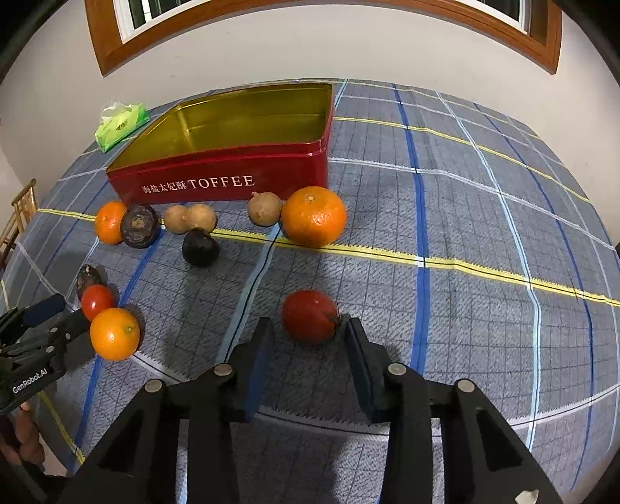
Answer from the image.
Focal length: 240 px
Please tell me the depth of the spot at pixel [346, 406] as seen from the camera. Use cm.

10.5

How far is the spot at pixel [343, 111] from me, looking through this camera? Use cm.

28.7

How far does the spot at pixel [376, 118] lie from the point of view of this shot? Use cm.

27.4

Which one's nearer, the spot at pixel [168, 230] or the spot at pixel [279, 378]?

spot at pixel [279, 378]

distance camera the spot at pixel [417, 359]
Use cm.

11.4

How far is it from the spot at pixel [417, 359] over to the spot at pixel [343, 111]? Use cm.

31.9

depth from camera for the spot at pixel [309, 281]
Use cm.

14.5

